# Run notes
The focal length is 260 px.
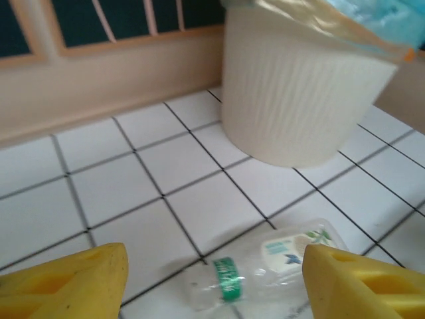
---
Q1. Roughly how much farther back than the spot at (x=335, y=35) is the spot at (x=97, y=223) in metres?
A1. 0.081

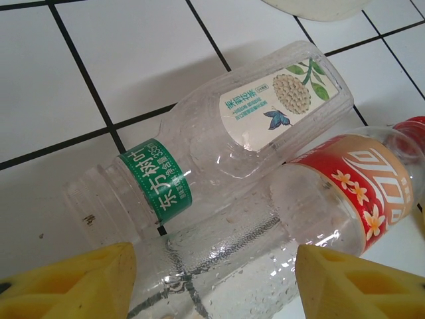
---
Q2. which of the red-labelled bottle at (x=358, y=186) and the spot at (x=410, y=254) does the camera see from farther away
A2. spot at (x=410, y=254)

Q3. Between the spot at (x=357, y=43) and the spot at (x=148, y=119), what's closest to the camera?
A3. spot at (x=148, y=119)

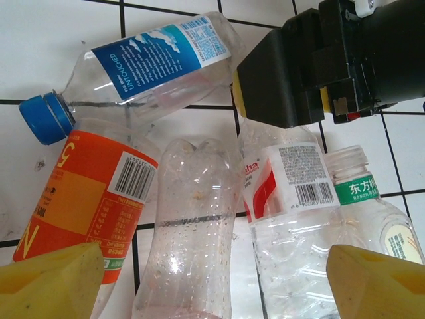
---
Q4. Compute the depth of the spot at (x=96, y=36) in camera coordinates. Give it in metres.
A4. 0.224

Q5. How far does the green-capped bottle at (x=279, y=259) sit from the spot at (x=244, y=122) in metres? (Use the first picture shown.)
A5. 0.205

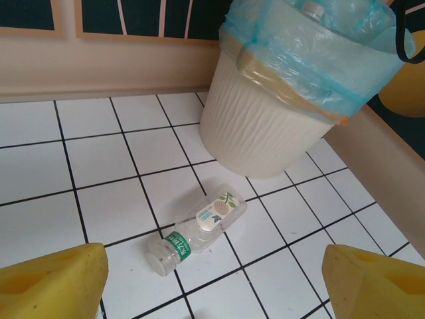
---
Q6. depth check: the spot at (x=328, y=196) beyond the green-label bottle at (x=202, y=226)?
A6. Yes.

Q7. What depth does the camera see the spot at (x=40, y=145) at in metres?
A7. 0.422

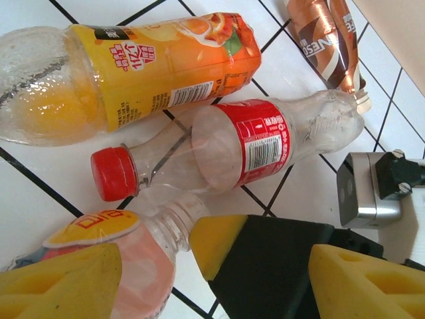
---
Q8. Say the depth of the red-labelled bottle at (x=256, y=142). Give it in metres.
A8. 0.170

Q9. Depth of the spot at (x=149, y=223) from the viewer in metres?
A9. 0.136

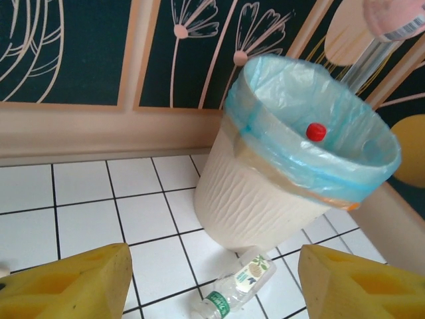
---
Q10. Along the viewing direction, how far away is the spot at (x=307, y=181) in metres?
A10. 0.331

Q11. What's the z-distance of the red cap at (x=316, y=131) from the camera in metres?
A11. 0.426

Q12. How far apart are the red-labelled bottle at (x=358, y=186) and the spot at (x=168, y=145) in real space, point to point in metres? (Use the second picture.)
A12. 0.093

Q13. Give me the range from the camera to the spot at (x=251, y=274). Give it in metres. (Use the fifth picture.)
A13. 0.110

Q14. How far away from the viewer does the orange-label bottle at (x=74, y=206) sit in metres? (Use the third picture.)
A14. 0.136

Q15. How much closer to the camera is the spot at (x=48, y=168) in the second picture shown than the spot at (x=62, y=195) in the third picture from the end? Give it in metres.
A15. 0.240

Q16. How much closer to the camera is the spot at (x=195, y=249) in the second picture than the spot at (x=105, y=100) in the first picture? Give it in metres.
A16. 0.325

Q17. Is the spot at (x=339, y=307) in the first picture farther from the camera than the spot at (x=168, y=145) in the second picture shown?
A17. No.

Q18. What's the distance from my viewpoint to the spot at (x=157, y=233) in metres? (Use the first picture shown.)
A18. 0.318

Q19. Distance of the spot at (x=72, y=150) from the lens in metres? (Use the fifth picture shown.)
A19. 0.174

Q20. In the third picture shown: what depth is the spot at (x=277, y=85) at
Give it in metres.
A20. 0.160

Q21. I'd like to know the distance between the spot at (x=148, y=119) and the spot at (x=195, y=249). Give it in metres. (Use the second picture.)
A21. 0.087

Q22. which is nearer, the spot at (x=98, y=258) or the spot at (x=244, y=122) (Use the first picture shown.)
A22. spot at (x=98, y=258)

